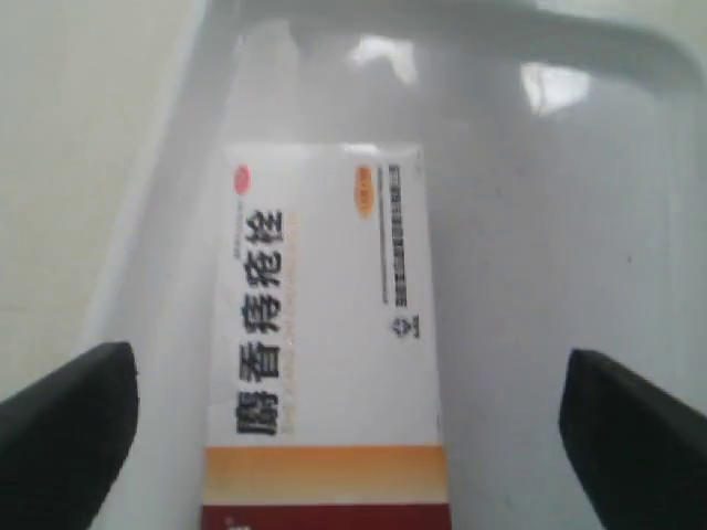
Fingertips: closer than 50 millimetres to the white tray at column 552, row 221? no
